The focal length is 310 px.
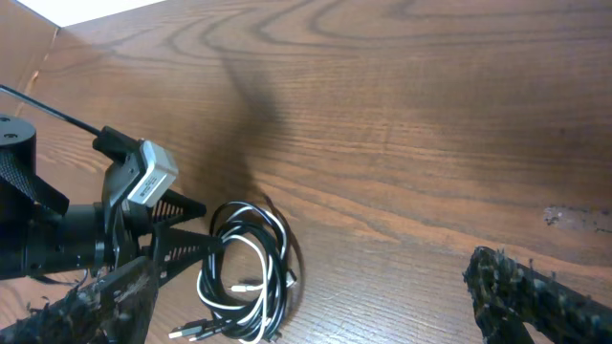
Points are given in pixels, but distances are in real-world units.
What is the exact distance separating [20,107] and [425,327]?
101.8 centimetres

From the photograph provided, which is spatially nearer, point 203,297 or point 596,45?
point 596,45

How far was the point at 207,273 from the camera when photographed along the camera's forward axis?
34.0cm

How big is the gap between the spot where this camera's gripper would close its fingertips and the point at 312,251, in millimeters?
213

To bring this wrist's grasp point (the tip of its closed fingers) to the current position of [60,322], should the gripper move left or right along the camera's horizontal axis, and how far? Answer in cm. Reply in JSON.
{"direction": "left", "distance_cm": 5.0}

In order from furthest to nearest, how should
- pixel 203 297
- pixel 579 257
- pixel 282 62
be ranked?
pixel 282 62, pixel 203 297, pixel 579 257

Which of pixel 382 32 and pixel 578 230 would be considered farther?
pixel 382 32

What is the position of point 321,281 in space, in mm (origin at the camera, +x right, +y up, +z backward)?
(17, -104, -291)

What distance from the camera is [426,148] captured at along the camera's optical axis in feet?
0.924

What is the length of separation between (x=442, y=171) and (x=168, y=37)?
506 millimetres

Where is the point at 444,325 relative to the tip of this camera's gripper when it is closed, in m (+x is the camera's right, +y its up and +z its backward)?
(0.108, -0.084, -0.141)

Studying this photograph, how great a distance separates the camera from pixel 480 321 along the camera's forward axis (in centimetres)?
8.3

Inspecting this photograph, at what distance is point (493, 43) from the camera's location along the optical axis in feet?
0.918

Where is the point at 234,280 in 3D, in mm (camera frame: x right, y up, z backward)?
(-74, -119, -335)

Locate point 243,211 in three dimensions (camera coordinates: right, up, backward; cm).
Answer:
(-6.8, -4.7, -35.3)

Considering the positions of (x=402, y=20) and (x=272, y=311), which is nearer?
(x=272, y=311)

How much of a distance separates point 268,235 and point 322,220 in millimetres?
58

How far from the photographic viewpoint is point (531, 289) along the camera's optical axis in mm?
69

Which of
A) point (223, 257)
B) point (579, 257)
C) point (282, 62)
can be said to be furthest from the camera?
point (282, 62)

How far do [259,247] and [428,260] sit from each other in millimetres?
170

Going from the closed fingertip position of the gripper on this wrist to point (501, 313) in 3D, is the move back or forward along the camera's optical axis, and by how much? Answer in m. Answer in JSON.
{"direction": "back", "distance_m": 0.022}

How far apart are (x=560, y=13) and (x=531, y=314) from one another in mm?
307

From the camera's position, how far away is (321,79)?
359 mm

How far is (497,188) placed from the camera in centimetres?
24.6

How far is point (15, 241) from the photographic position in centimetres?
23.5

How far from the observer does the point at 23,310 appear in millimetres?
507

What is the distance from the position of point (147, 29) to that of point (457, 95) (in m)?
0.570
